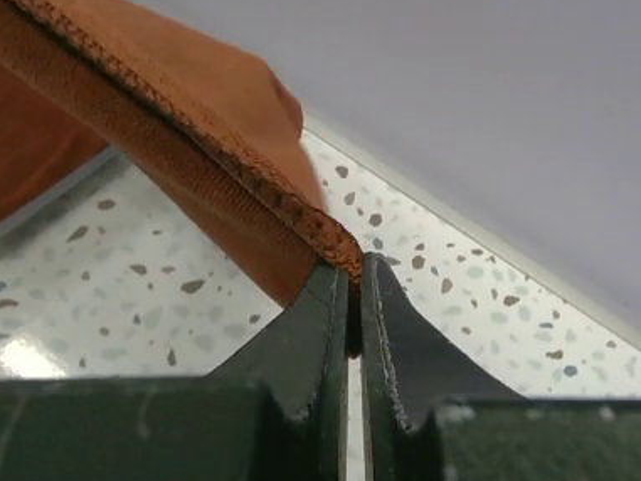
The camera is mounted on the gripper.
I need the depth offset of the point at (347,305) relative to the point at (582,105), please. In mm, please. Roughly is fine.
-491 mm
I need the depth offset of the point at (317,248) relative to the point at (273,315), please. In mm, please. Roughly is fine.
-556 mm
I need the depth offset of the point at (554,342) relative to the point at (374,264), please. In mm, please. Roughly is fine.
580 mm
